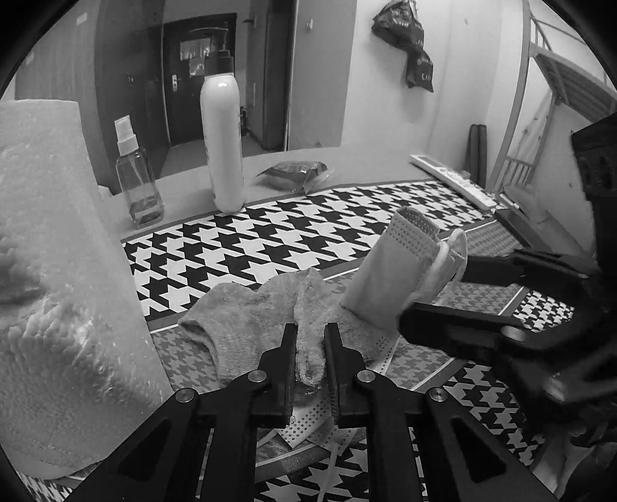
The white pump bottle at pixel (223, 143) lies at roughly 7.3 inches from the camera.
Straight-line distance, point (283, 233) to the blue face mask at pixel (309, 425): 6.5 inches.
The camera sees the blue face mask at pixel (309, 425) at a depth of 4.2 inches.
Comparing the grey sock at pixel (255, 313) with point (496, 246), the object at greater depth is point (496, 246).
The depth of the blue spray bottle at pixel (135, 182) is 7.4 inches.
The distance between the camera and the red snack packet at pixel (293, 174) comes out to 10.6 inches.
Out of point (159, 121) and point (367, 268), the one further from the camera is point (159, 121).
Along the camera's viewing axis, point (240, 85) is 101.2 inches out.
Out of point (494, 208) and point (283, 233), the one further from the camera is point (494, 208).
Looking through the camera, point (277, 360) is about 3.6 inches away.
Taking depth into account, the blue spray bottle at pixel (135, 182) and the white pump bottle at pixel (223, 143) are 4.3 inches apart.
